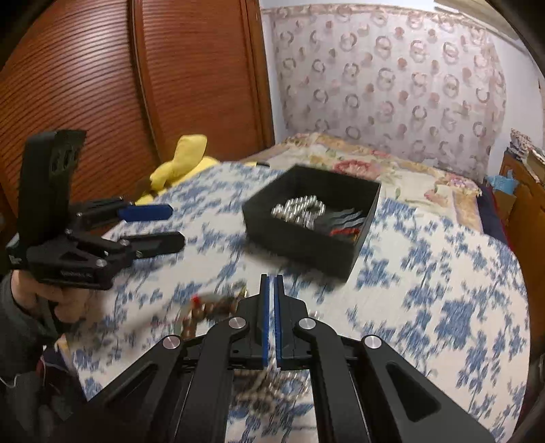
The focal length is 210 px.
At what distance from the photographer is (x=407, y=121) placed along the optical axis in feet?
4.63

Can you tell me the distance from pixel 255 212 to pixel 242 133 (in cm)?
112.2

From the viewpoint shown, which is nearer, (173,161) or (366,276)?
(366,276)

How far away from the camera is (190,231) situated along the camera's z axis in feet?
0.96

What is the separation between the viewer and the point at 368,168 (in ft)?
3.37

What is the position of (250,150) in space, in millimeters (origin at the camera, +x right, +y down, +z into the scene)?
(-134, -515, 1286)

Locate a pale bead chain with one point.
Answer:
(262, 388)

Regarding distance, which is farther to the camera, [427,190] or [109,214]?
[427,190]

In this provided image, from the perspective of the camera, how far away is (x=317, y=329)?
75mm

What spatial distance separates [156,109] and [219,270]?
0.83 meters

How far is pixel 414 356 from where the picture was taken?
127mm

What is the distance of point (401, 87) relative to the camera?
1249mm

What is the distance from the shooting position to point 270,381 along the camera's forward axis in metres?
0.13

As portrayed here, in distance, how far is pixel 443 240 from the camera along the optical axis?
22.3 centimetres

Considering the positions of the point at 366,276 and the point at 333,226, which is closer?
the point at 366,276

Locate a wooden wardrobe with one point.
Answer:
[102,85]

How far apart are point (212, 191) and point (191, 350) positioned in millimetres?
349

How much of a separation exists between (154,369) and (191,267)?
0.640ft

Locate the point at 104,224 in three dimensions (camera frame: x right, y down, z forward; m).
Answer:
(-0.168, -0.006, 0.162)

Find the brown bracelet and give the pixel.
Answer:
[207, 308]
